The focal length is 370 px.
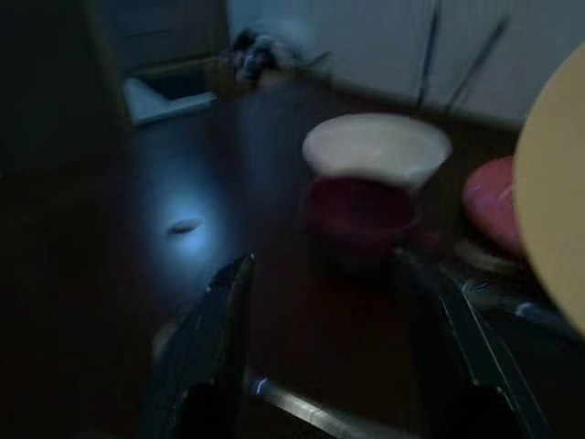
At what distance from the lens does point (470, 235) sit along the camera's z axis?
39.3cm

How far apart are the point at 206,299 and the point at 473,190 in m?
0.413

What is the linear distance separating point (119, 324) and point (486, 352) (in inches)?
11.86

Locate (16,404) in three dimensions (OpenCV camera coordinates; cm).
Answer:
(-18.9, 12.6, 25.3)

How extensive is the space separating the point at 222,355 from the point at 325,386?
0.207 meters

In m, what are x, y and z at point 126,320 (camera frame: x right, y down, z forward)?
(-0.139, 0.084, 0.306)

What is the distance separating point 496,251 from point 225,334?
0.368m

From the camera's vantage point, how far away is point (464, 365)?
67mm

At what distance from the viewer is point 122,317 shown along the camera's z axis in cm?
30.9

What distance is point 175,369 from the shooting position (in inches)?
2.62

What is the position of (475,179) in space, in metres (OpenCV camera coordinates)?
(0.214, -0.046, 0.440)

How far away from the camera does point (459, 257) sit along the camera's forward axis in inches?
14.51

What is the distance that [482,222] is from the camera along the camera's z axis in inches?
15.43

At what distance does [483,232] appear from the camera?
0.389 metres

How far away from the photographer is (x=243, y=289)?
0.092 meters

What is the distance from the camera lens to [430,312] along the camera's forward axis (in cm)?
8.1
